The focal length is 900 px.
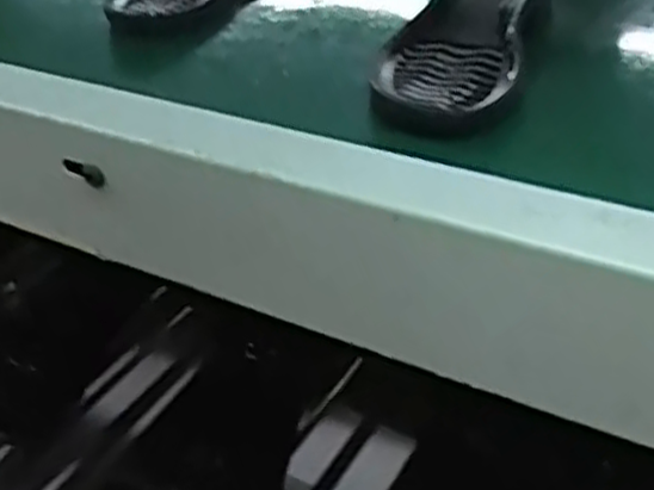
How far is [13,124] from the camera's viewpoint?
0.466 m

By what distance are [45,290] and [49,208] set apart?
0.270 m

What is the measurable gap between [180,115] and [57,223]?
9.5 centimetres

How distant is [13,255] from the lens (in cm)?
68.2

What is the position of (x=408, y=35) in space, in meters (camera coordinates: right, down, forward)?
(0.047, -0.121, 0.517)

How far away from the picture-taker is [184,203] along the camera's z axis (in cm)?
42.6

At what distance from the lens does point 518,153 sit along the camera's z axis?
0.449 m

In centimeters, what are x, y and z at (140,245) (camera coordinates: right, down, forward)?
(-9.7, 0.0, 46.5)

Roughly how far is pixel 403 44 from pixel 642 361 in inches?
9.69

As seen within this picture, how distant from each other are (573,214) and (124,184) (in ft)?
0.741

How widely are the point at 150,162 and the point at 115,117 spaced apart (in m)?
0.080

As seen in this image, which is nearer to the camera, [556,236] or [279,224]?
[556,236]

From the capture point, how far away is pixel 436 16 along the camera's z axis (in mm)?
540

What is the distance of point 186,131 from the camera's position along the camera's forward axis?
479 millimetres

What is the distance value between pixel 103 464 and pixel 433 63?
0.416 metres

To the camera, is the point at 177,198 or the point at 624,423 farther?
the point at 177,198

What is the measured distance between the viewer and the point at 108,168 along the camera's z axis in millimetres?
445

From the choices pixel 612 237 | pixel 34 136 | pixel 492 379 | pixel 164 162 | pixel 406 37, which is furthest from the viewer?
pixel 406 37

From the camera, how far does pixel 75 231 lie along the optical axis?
19.26 inches

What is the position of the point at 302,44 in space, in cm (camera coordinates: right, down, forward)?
(-1.5, -12.2, 54.3)

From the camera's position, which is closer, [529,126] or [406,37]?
[529,126]

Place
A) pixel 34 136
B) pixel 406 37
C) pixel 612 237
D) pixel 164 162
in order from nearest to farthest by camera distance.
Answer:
1. pixel 612 237
2. pixel 164 162
3. pixel 34 136
4. pixel 406 37

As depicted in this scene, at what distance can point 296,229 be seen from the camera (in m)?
0.394
